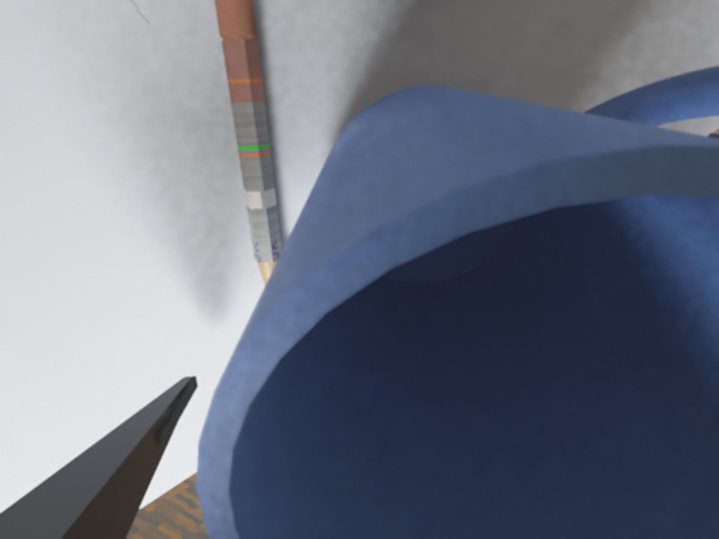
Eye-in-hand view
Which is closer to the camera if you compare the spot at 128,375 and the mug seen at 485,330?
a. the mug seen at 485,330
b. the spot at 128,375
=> a
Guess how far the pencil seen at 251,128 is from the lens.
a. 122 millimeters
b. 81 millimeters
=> a
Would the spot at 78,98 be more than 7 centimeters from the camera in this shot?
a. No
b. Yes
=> b
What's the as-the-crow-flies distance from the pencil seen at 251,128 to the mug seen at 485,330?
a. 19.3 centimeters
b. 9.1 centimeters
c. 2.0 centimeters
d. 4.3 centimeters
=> b
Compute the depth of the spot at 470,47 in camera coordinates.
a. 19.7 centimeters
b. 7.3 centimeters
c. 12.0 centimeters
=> c
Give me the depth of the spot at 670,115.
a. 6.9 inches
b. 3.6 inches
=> b
